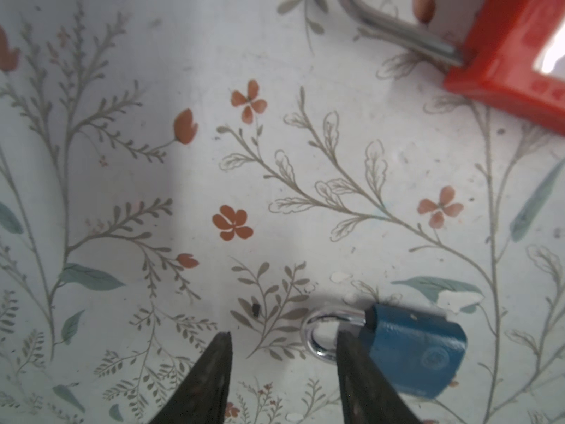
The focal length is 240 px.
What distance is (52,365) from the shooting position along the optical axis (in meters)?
0.170

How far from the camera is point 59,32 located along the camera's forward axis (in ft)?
0.271

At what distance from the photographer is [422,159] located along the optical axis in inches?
3.11

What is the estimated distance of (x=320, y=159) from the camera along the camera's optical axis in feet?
0.278

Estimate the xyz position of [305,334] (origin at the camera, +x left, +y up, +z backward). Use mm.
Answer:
(-11, -55, -115)

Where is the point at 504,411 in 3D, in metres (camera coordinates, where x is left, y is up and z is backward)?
(-0.109, -0.091, -0.116)

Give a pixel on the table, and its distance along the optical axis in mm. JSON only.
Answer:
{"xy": [192, 55], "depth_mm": 79}

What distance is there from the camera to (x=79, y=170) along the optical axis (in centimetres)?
10.3

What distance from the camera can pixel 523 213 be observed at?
80mm

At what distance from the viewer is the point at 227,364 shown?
0.292 ft

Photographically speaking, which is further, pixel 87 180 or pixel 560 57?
pixel 87 180

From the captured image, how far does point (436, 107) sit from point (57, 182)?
0.154 meters

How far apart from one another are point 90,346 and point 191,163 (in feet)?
0.471

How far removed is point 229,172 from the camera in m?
0.092

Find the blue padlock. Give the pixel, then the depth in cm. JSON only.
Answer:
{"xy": [418, 352], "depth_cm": 9.3}

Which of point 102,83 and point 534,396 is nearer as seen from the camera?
point 102,83

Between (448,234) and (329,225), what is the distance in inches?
1.72

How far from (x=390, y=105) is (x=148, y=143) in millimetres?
89

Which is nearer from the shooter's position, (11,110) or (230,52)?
(230,52)
